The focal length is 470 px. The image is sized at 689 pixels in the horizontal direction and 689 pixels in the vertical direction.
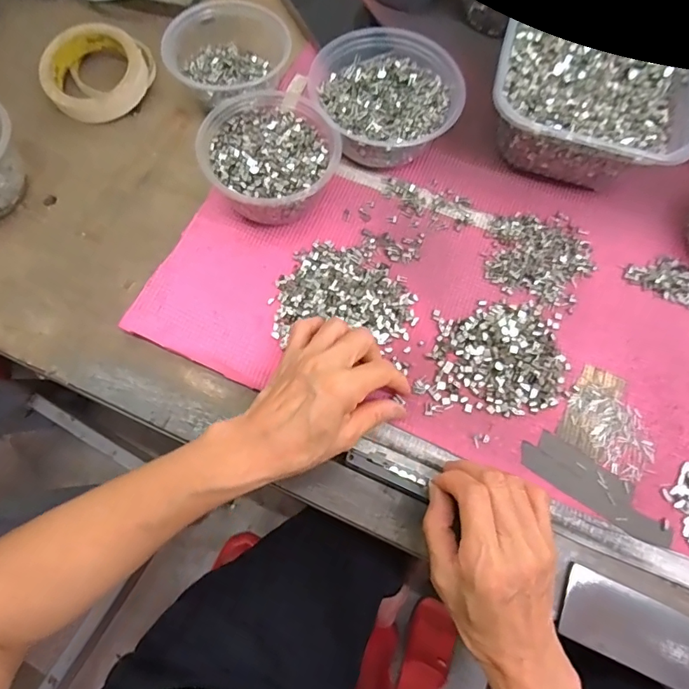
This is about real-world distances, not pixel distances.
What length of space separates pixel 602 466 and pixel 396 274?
0.226 metres

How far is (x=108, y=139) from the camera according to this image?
18.28 inches

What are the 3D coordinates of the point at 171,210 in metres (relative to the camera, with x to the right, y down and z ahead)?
(-0.166, -0.129, 0.448)

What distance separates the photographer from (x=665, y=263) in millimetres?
425

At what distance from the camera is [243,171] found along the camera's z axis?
0.382 meters

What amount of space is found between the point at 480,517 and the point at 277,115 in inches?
14.03

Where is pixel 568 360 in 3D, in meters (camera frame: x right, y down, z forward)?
(0.189, 0.013, 0.393)

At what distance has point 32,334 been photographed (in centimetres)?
38.7

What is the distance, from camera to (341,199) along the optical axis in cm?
43.9

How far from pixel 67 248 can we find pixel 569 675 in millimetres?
494

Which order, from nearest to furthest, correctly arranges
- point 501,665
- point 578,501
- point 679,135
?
point 501,665, point 578,501, point 679,135

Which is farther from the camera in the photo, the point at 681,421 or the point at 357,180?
the point at 357,180

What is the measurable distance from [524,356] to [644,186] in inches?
9.13

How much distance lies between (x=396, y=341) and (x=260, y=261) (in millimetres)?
139

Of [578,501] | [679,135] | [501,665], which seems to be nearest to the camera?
[501,665]

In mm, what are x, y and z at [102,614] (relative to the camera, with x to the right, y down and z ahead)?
(-406, 453, 782)

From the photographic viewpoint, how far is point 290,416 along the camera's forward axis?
0.307 m

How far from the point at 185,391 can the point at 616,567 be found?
36.0cm

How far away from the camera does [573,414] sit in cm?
37.9

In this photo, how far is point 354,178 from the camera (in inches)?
17.60

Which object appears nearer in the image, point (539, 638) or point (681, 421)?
point (539, 638)

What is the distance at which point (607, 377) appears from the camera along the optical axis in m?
0.390

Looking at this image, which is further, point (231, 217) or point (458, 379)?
point (231, 217)
